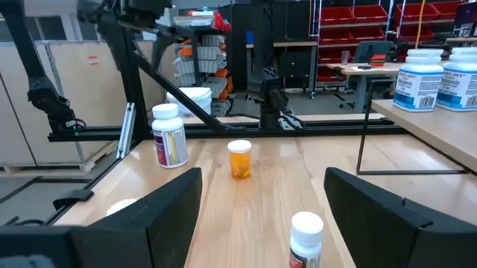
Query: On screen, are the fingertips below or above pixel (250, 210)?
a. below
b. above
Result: b
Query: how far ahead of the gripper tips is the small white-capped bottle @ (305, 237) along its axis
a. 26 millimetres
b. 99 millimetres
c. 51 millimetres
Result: b
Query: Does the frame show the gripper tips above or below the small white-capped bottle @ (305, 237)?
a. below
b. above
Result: b
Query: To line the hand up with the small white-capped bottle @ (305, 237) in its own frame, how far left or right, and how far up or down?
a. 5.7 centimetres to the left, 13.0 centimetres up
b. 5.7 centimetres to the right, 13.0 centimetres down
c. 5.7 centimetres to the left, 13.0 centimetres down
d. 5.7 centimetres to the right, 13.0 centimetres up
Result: b
